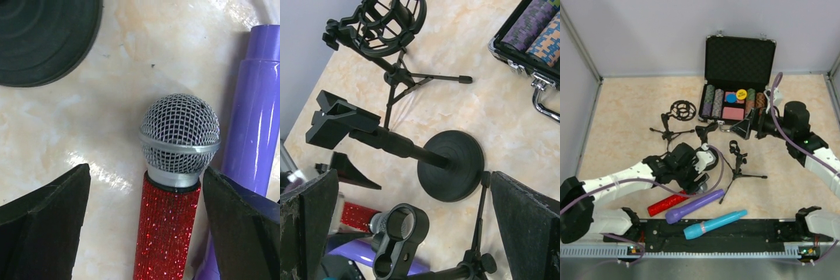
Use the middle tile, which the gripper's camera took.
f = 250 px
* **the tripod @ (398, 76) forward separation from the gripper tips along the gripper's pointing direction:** 10.9 in
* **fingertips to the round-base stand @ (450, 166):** 8.9 in
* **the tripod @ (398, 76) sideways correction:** left 1.3 in
